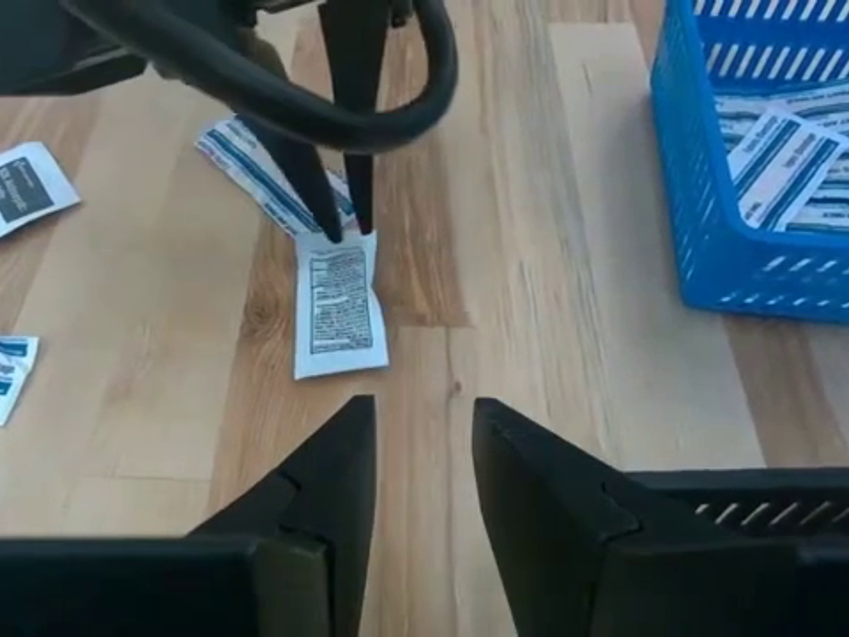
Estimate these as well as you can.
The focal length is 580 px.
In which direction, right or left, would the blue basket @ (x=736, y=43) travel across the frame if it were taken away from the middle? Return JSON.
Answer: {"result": "right"}
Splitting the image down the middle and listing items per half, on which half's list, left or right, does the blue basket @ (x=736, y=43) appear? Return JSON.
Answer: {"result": "right"}
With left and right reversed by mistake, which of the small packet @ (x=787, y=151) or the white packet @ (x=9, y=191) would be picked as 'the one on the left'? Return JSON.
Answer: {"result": "the small packet"}
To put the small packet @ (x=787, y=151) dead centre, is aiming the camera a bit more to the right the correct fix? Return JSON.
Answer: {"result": "yes"}
